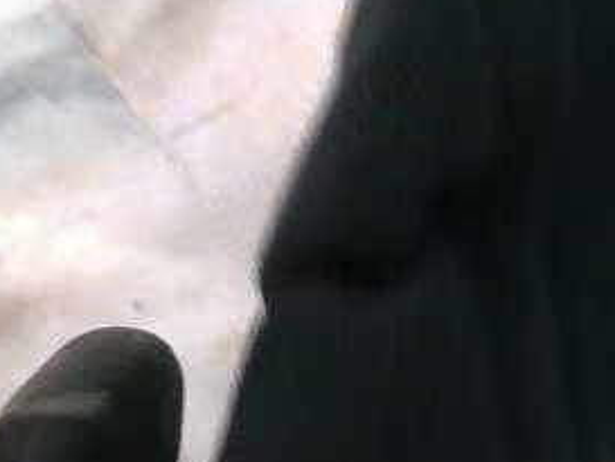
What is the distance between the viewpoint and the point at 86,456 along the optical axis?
0.07 metres

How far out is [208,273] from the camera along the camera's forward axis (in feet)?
2.56

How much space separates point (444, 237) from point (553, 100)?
0.054ft

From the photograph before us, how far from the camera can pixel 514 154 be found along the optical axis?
3.37 inches

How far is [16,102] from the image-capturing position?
2.796 ft

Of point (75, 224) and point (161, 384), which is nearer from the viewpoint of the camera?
point (161, 384)

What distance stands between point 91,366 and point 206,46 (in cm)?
80.5

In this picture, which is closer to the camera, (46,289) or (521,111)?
(521,111)

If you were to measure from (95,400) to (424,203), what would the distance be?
3.5 cm

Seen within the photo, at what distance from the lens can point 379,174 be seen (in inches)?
3.47

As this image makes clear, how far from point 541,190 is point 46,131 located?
79.8 cm

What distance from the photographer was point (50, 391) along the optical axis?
0.08m

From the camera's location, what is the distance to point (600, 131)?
83mm

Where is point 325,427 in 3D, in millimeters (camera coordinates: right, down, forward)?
(2, 19, 88)

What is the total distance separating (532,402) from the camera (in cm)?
8.9

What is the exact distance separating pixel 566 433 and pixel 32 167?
2.581ft

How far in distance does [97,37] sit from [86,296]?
25.2 centimetres

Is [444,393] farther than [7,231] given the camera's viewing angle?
No

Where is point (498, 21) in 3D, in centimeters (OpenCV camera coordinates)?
(1.7, -1.9, 8.2)

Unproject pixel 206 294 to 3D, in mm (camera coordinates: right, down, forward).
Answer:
(-83, 53, 772)

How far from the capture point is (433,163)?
0.284ft
